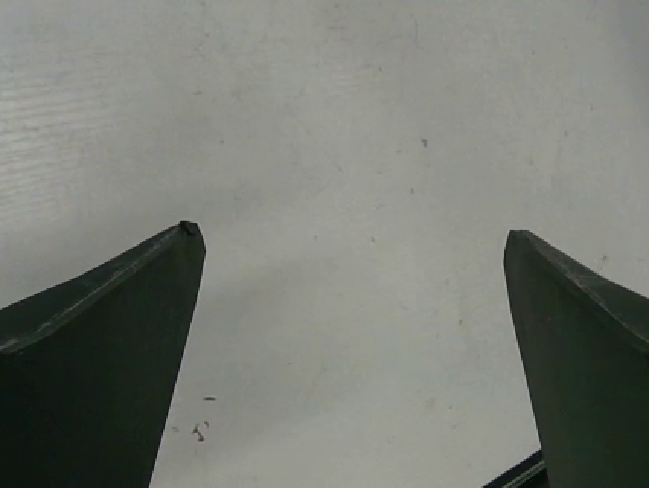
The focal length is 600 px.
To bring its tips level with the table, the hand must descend 15.9 cm.
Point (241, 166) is 0.0 cm above the table.
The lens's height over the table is 28.8 cm.
